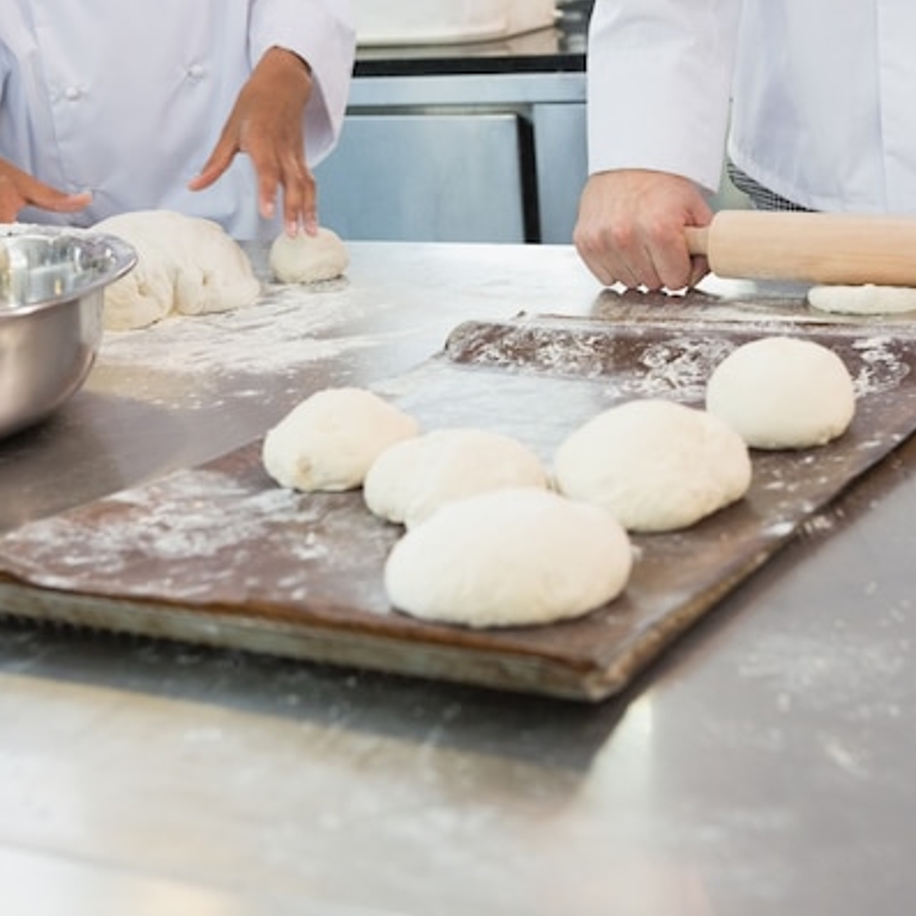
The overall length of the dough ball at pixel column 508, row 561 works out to 0.13 m.
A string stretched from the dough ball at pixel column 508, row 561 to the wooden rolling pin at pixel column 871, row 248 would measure 0.62 m.
